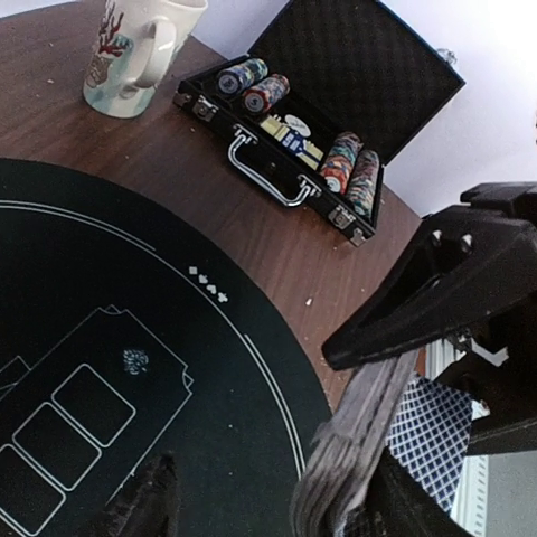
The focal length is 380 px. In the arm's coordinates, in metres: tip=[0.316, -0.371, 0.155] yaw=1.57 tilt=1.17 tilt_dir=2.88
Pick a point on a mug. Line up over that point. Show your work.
Mug: at (143, 34)
Spot straight below the gripper: (271, 472)
Gap right in the picture ~ -0.108 m
Gap up in the picture ~ 0.311 m
Picture right, in the arm's axes = (cos(yaw), sin(yaw)) = (cos(1.57), sin(1.57)) = (0.001, 1.000)
Picture up, in the arm's axes = (-sin(yaw), cos(yaw)) = (-1.000, 0.001)
Move = gap right * picture right + gap up * picture up = -0.108 * (0.001, 1.000) + 0.311 * (-1.000, 0.001) = (-0.311, -0.108) m
Target = tip + move = (0.316, -0.371) + (-0.311, -0.108) = (0.005, -0.479) m
Length of the move = sqrt((-0.311)**2 + (-0.108)**2) = 0.329 m
Lined up to begin with (within 0.02 m)? 0.329 >= 0.02, so no
